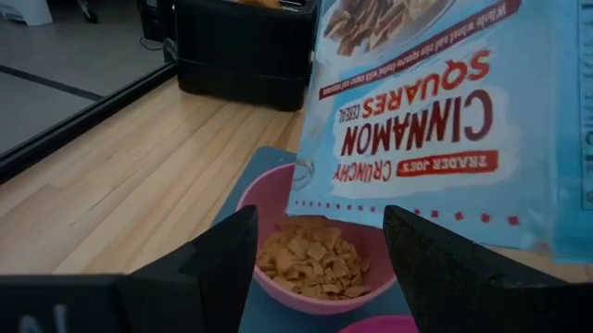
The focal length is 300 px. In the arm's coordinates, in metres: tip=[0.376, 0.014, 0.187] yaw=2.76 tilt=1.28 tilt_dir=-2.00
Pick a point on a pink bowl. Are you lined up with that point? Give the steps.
Pink bowl: pixel (266, 193)
Spot straight below the gripper: below the image
Offset right in the image: about -0.024 m
Offset up in the image: about 0.143 m
Image right, in the arm's axes = (cos(yaw), sin(yaw)) = (cos(2.76), sin(2.76)) = (-0.928, 0.372)
Image up, in the arm's axes = (-sin(yaw), cos(yaw)) = (-0.372, -0.928)
Move = offset right * image right + offset up * image up = -0.024 * (-0.928, 0.372) + 0.143 * (-0.372, -0.928) = (-0.031, -0.142) m
New position = tip + move = (0.376, 0.014) + (-0.031, -0.142) = (0.345, -0.128) m
Length of the move = sqrt((-0.031)^2 + (-0.142)^2) = 0.145 m
Lined up (within 0.02 m)? 0.145 >= 0.02, so no
